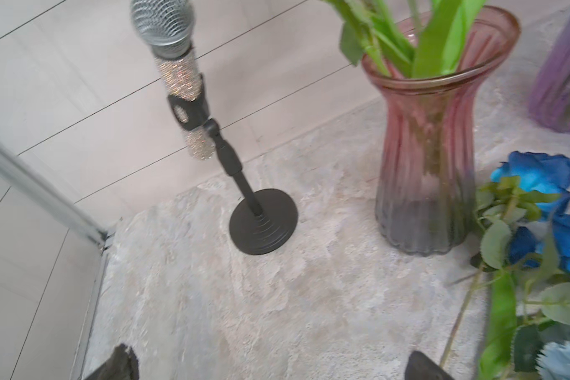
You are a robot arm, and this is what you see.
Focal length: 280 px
Under 0.1 m from my fingertips to the pink vase located at column 427, row 142? Yes or no?
=> No
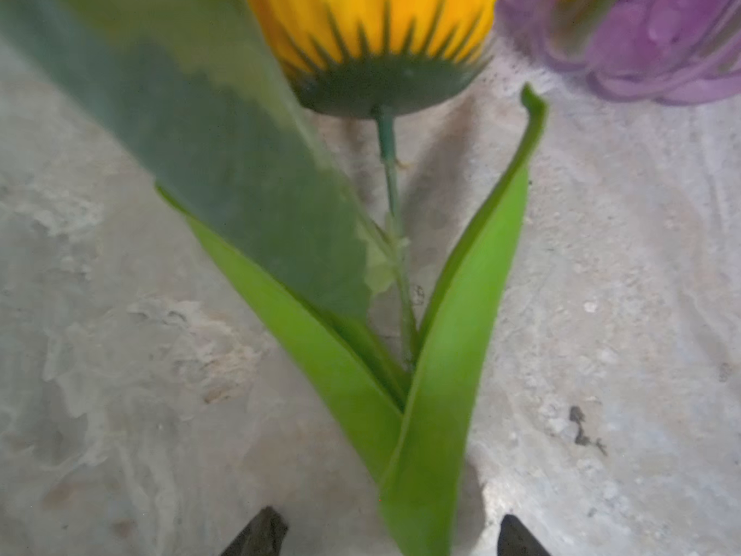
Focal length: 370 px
Under 0.04 m from my fingertips to the yellow flower located at column 375, row 27? Yes or no?
=> No
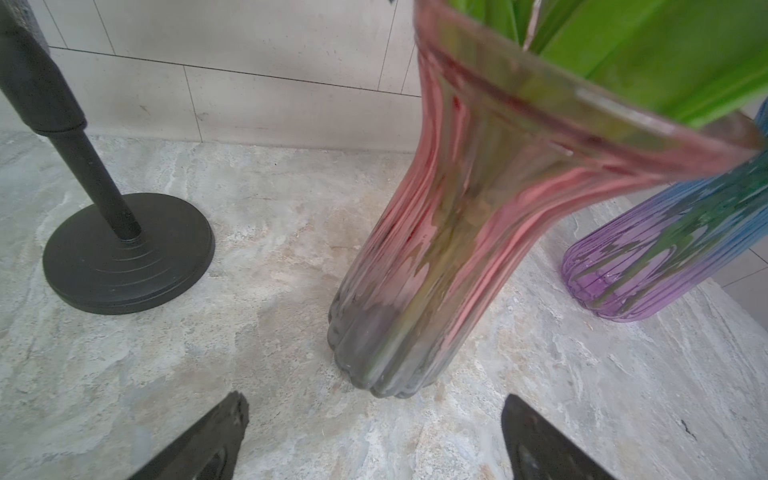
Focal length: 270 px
Under 0.1 m from my fingertips to the pink vase located at column 437, row 249? Yes or no?
=> Yes
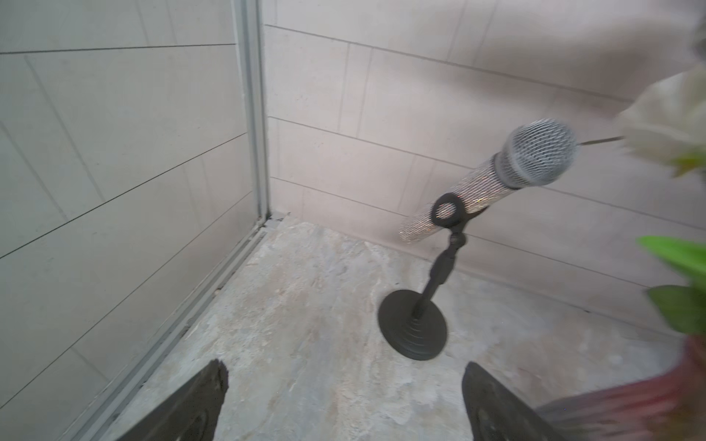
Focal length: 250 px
Under 0.14 m from my fingertips to the black stand located at column 412, row 324? Yes or no?
=> No
